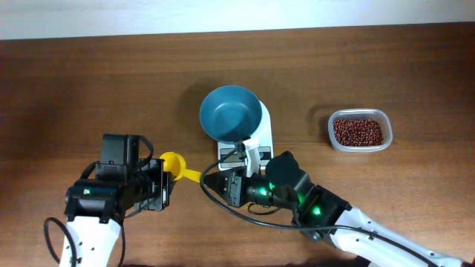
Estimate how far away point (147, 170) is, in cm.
65.6
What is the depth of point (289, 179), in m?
0.54
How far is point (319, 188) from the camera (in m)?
0.60
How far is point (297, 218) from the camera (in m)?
0.58
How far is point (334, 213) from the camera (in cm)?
55.4
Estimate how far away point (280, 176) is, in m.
0.54
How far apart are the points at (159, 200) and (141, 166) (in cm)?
7.7
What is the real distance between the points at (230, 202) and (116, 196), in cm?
21.7
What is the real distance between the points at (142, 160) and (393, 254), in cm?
46.4
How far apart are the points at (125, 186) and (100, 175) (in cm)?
5.5
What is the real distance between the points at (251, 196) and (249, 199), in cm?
1.0
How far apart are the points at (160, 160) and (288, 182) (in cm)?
25.9
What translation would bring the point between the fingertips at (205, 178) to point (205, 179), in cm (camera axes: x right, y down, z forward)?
0.2, 0.0, -1.0
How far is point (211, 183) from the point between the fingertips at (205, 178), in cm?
2.4
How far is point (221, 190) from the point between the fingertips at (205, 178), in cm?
4.8
